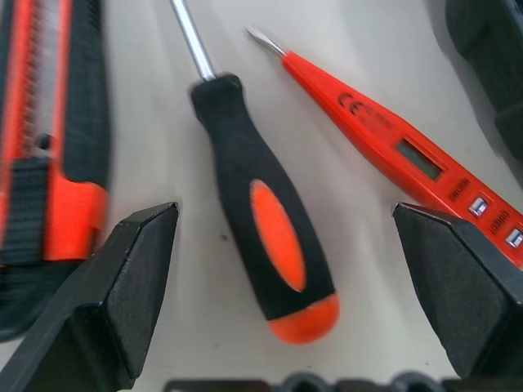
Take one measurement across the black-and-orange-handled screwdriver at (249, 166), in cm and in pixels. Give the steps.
True size ≈ 2.0 cm
Opposite edges: (217, 179), (275, 157)
Apparent size = √((275 − 217)² + (179 − 157)²) = 62 px
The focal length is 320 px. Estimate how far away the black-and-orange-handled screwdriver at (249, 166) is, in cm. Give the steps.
Distance = focal length × true size ÷ apparent size = 320 × 2.0 ÷ 62 = 10.3 cm
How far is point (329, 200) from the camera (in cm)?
11.3
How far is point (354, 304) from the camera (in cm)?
10.6
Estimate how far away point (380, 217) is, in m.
0.113
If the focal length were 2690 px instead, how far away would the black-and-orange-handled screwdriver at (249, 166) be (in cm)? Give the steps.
Distance = focal length × true size ÷ apparent size = 2690 × 2.0 ÷ 62 = 86.8 cm
